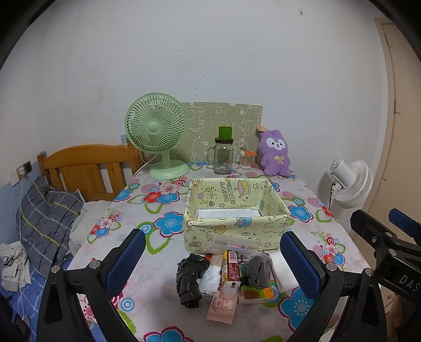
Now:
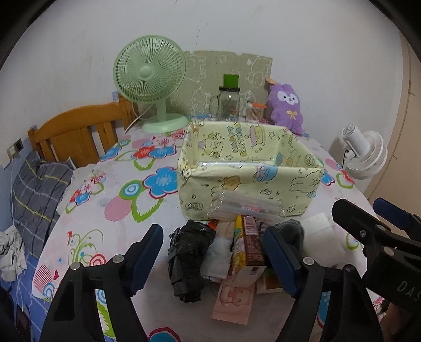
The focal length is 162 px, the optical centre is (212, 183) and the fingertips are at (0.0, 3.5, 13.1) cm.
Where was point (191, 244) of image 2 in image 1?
[193, 269]
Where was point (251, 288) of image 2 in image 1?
[234, 299]
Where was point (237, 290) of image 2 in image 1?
[224, 300]
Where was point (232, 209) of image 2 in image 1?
[221, 246]
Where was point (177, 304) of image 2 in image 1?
[183, 310]
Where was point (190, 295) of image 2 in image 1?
[192, 302]
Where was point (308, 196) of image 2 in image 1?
[280, 234]
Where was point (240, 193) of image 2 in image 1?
[226, 235]
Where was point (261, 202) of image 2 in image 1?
[242, 241]
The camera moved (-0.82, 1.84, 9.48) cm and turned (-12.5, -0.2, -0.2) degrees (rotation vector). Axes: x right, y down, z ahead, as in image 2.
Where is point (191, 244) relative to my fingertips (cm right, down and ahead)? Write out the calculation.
Match in image 1: (193, 269)
Lens distortion: too large to triangulate
Estimated depth ≈ 17.0 cm
Right of the camera ≈ -2.3 cm
Down from the camera ≈ 6.8 cm
Offset = (right, down, depth) - fingertips = (-2.3, 6.8, 17.0) - (0.0, 3.5, 13.1) = (-2.3, 3.3, 3.9) cm
Between the fingers? no
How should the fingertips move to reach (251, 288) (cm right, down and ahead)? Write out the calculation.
Match in image 1: (234, 299)
Lens distortion: too large to triangulate
Estimated depth ≈ 15.4 cm
Right of the camera ≈ 4.5 cm
Down from the camera ≈ 11.9 cm
Offset = (right, down, depth) - fingertips = (4.5, 11.9, 15.4) - (0.0, 3.5, 13.1) = (4.5, 8.4, 2.3) cm
Between the fingers? no
